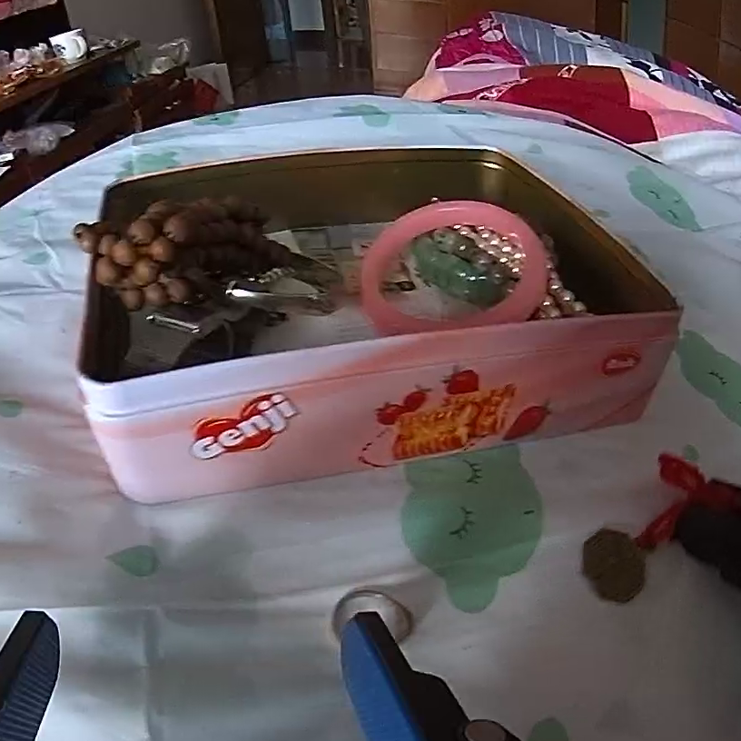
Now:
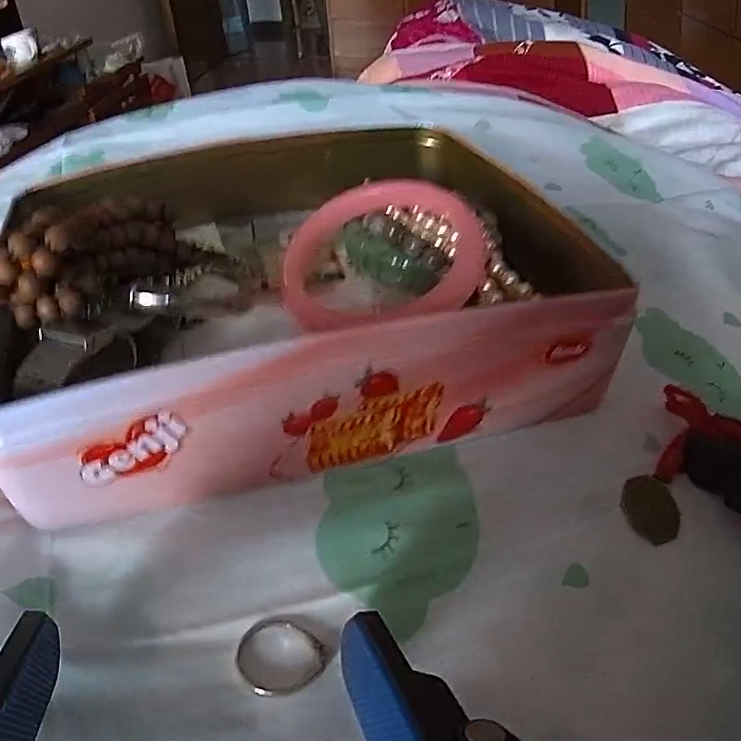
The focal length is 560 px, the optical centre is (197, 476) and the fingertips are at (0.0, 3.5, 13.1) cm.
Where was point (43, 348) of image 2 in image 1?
[155, 329]
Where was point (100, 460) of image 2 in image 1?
[212, 436]
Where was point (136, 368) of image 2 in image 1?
[241, 354]
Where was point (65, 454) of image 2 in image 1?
[182, 428]
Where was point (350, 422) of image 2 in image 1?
[434, 415]
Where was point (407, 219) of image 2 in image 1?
[475, 236]
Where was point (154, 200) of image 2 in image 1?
[250, 201]
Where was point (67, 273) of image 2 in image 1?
[177, 263]
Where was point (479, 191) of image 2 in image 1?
[538, 214]
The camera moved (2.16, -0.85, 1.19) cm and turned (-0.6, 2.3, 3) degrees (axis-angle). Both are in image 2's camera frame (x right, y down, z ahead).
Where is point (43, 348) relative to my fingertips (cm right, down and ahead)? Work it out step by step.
Same point in image 1: (155, 329)
Lens distortion: too large to triangulate
Depth by eye ≈ 15.4 cm
Right of the camera ≈ -4.4 cm
Down from the camera ≈ -3.7 cm
From the fingertips = (right, down, depth) - fingertips = (-4.4, -3.7, 15.4) - (0.0, 3.5, 13.1) = (-4.4, -7.2, 2.3) cm
Between the fingers? no
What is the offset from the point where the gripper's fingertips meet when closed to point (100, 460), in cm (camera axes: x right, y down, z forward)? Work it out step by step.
Same point in image 1: (212, 436)
Lens distortion: small
Without the rotation = (212, 436) rotated by (0.6, -2.3, -3) degrees = (187, 430)
Parallax in x = 187 - 100 = 87 px
Pixels from centre = 187 - 197 = -10 px
Depth = (focal length * move right - pixels from centre * move ahead) / parallax = (560 * 2.16 - (-10) * 1.19) / 87 = (1209.6 - (-11.9)) / 87 = 1221.5 / 87 = 14.0 cm
Right of the camera = (x - centre x) * depth / focal length = (100 - 197) * 14.0 / 560 = -2.4 cm
Down from the camera = (y - centre y) * depth / focal length = (460 - 476) * 14.0 / 560 = -0.4 cm
From the fingertips = (right, down, depth) - fingertips = (-2.4, -0.4, 14.0) - (0.0, 3.5, 13.1) = (-2.4, -3.9, 0.9) cm
Between the fingers? no
